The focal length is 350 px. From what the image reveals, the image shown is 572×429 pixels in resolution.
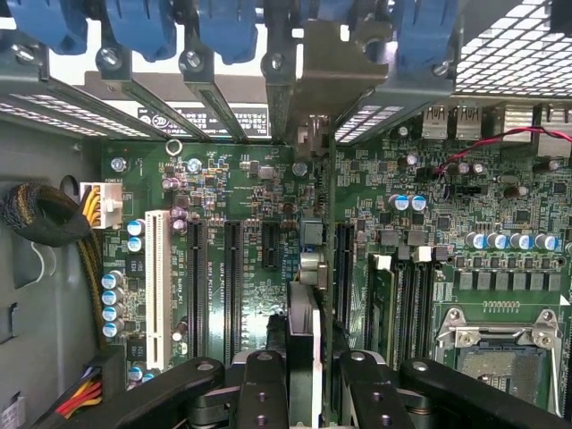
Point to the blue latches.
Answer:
[134,21]

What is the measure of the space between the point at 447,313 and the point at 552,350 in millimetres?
68

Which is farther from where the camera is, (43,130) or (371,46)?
(43,130)

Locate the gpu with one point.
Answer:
(310, 259)

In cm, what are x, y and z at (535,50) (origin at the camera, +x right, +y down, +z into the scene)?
(7.9, -5.3, 11.0)

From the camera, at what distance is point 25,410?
151 mm

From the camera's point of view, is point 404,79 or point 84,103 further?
point 84,103

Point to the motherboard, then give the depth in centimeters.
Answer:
(500, 222), 20.1 centimeters

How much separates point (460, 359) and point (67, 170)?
24.1 centimetres

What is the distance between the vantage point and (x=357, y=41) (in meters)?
0.081

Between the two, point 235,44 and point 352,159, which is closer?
point 235,44

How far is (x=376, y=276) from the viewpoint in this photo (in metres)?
0.190

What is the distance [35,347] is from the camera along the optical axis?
0.156 m

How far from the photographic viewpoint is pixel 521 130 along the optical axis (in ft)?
0.472

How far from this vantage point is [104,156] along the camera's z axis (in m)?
0.194

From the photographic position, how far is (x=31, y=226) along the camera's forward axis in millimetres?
134

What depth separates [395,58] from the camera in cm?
8.4

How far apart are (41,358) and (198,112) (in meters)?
0.144

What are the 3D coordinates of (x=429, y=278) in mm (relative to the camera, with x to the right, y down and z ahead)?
(81, 34, 198)

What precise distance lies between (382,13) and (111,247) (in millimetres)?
180
